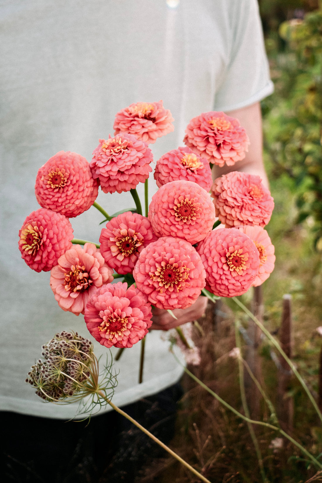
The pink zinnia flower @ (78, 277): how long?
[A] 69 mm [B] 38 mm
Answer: [A] 69 mm
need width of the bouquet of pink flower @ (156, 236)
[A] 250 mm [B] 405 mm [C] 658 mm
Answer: [A] 250 mm
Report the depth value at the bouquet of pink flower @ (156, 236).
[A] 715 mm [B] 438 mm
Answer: [B] 438 mm
